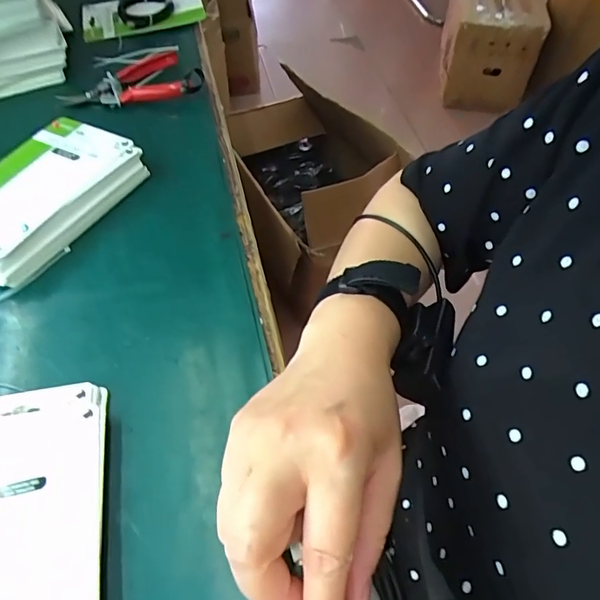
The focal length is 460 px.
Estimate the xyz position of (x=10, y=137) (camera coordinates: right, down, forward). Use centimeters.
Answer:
(-34.2, -19.2, 54.0)

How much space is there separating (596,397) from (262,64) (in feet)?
8.07

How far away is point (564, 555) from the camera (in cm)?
18.4

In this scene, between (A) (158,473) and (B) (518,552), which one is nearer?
(B) (518,552)

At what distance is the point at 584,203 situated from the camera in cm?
22.7

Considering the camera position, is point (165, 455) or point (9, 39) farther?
point (9, 39)

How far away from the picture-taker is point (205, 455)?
32.0 cm

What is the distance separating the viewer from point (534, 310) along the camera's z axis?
234 millimetres

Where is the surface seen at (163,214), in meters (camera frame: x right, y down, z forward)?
(-0.138, -0.086, 0.461)

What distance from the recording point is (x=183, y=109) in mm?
560

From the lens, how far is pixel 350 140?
148.5cm

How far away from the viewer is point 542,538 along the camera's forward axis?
193 millimetres

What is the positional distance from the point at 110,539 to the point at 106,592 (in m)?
0.03

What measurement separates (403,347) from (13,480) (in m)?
0.27

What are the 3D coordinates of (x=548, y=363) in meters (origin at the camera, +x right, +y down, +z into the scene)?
(0.116, 0.030, 0.213)

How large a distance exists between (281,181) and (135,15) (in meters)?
0.78

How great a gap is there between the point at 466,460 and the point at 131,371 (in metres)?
0.25

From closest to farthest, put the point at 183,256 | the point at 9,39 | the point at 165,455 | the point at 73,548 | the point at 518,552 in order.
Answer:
the point at 518,552 → the point at 73,548 → the point at 165,455 → the point at 183,256 → the point at 9,39

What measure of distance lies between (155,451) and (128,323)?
0.12 meters

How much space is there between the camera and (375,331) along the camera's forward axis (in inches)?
9.90

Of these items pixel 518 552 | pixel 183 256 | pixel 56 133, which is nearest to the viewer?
pixel 518 552

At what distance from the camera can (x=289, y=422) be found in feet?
0.65

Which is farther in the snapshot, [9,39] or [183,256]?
[9,39]
